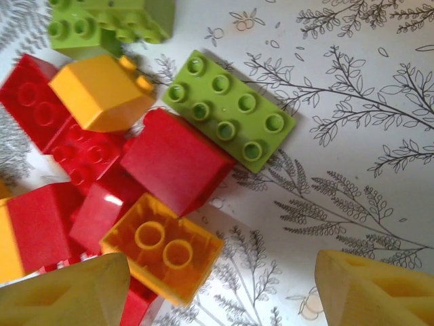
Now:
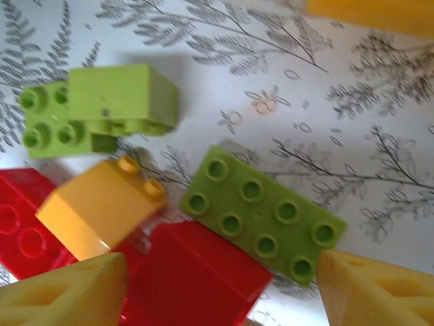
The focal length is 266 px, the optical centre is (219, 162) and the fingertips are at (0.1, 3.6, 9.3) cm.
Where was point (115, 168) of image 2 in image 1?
[116, 62]
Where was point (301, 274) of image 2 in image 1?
[251, 156]
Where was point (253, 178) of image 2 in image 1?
[222, 75]
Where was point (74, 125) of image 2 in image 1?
[88, 20]
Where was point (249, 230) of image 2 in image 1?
[214, 117]
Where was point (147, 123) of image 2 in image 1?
[144, 21]
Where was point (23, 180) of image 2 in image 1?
[44, 68]
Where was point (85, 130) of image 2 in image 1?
[96, 24]
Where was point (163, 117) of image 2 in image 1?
[158, 19]
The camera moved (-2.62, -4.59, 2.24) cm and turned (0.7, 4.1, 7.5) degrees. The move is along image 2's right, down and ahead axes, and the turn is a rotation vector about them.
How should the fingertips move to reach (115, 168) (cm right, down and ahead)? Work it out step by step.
Same point in image 1: (116, 62)
Lens distortion: small
With the camera's turn undone = (116, 62) rotated by (-0.7, -4.1, -7.5) degrees = (81, 78)
Disparity in y = 78 − 168 = -90 px
Pixels from centre = 78 − 162 = -84 px
Depth = (focal length × move down − pixels from centre × move ahead) / disparity = (266 × (-4.59) − (-84) × 2.24) / (-90) = (-1220.94 − (-188.16)) / (-90) = -1032.78 / (-90) = 11.5 cm
Right of the camera = (x − centre x) × depth / focal length = (115 − 219) × 11.5 / 266 = -4.5 cm
Down from the camera = (y − centre y) × depth / focal length = (168 − 162) × 11.5 / 266 = 0.3 cm
Offset = (right, down, depth) − fingertips = (-4.5, 0.3, 11.5) − (0.1, 3.6, 9.3) = (-4.6, -3.3, 2.2) cm
Between the fingers? no
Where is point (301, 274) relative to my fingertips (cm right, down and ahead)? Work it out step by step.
Same point in image 1: (251, 156)
Lens distortion: small
With the camera's turn undone = (251, 156) rotated by (-0.7, -4.1, -7.5) degrees = (231, 156)
Disparity in y = 156 − 274 = -118 px
Pixels from centre = 156 − 162 = -6 px
Depth = (focal length × move down − pixels from centre × move ahead) / disparity = (266 × (-4.59) − (-6) × 2.24) / (-118) = (-1220.94 − (-13.44)) / (-118) = -1207.5 / (-118) = 10.2 cm
Right of the camera = (x − centre x) × depth / focal length = (301 − 219) × 10.2 / 266 = 3.1 cm
Down from the camera = (y − centre y) × depth / focal length = (274 − 162) × 10.2 / 266 = 4.3 cm
Offset = (right, down, depth) − fingertips = (3.1, 4.3, 10.2) − (0.1, 3.6, 9.3) = (3.0, 0.7, 0.9) cm
Between the fingers? maybe
